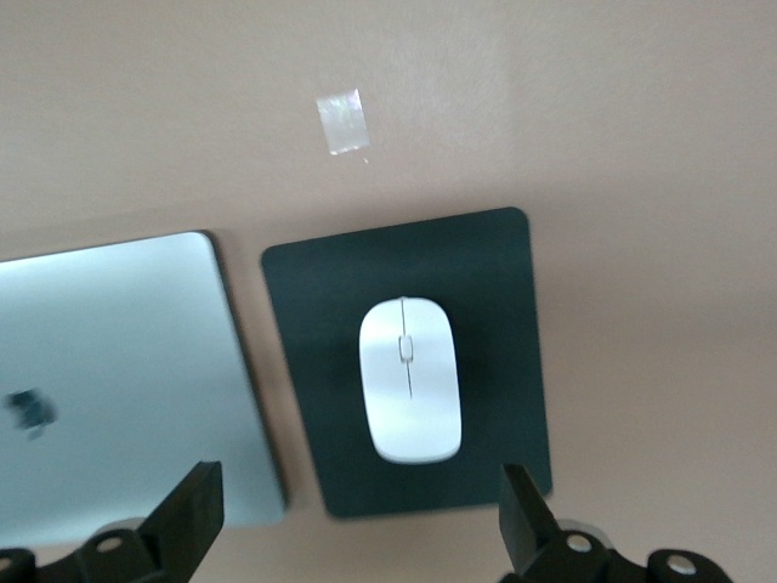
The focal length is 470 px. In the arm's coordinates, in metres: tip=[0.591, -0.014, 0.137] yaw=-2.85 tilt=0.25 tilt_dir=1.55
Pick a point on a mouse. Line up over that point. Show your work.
Mouse: pixel (406, 334)
Spot straight below the gripper: (390, 332)
Gap right in the picture ~ 0.009 m
Gap up in the picture ~ -0.001 m
Picture right, in the arm's axes = (cos(yaw), sin(yaw)) = (cos(-2.85), sin(-2.85)) = (-0.958, -0.287)
Picture up, in the arm's axes = (-sin(yaw), cos(yaw)) = (0.287, -0.958)
Move = gap right * picture right + gap up * picture up = 0.009 * (-0.958, -0.287) + (-0.001) * (0.287, -0.958) = (-0.009, -0.002) m
New position = tip + move = (0.591, -0.014) + (-0.009, -0.002) = (0.582, -0.016) m
Length of the move = sqrt((-0.009)**2 + (-0.002)**2) = 0.009 m
Already lined up (within 0.02 m)? 0.009 < 0.02, so yes
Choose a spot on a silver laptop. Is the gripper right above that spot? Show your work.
Silver laptop: pixel (125, 383)
Spot straight below the gripper: (390, 332)
Gap right in the picture ~ -0.176 m
Gap up in the picture ~ -0.038 m
Picture right, in the arm's axes = (cos(yaw), sin(yaw)) = (cos(-2.85), sin(-2.85)) = (-0.958, -0.287)
Picture up, in the arm's axes = (-sin(yaw), cos(yaw)) = (0.287, -0.958)
Move = gap right * picture right + gap up * picture up = -0.176 * (-0.958, -0.287) + (-0.038) * (0.287, -0.958) = (0.158, 0.087) m
New position = tip + move = (0.591, -0.014) + (0.158, 0.087) = (0.749, 0.073) m
Length of the move = sqrt(0.158**2 + 0.087**2) = 0.180 m
Lined up (within 0.02 m)? 0.180 >= 0.02, so no
